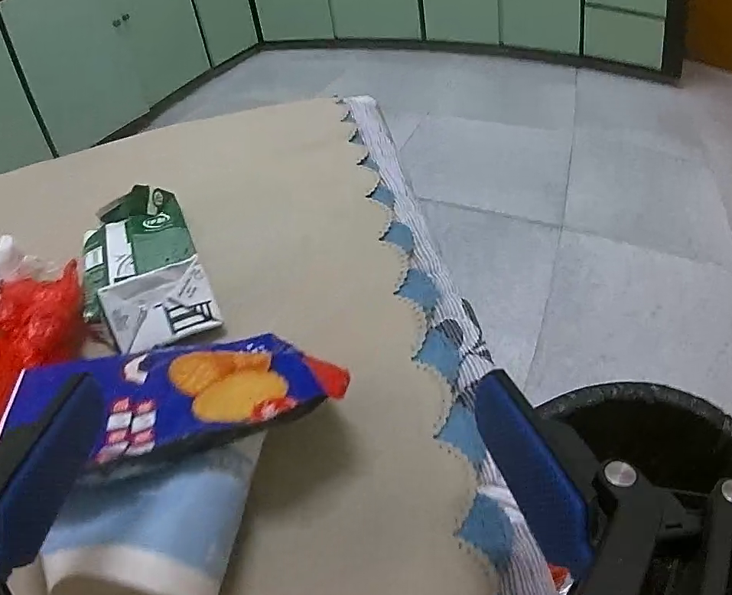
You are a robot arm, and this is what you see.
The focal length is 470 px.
From the viewpoint of this photo, the surface at (589, 38) is 156.0cm away.
The 3D distance between the surface at (384, 220) and the surface at (417, 283) comes to 5.0cm.
The surface at (417, 283) sits 21.7cm from the camera.
The picture puts the surface at (384, 220) at a depth of 25.0cm.
Weighing the surface at (404, 525) against the surface at (578, 392) for camera distance, the nearer is the surface at (404, 525).
Looking at the surface at (91, 236) and the surface at (333, 36), what sits nearer the lens is the surface at (91, 236).
The 3D distance between the surface at (91, 236) and the surface at (578, 392) comes to 42.3cm.
